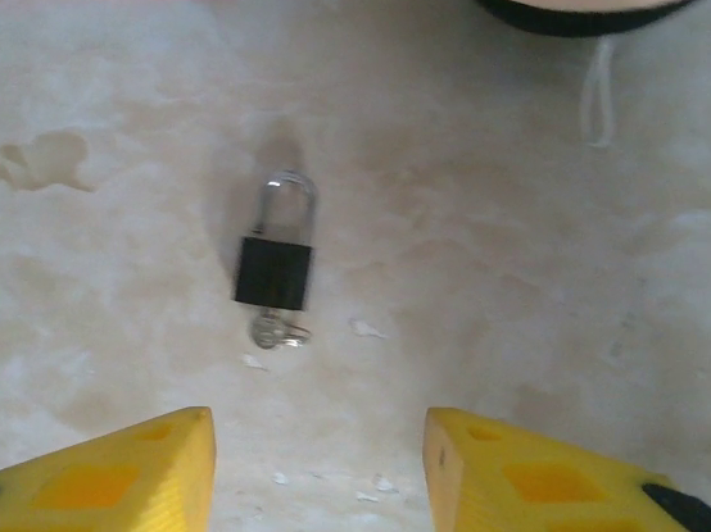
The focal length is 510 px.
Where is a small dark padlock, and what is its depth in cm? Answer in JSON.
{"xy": [272, 268], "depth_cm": 21.5}
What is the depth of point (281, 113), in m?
0.22
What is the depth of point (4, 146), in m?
0.23
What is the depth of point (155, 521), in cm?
6.2
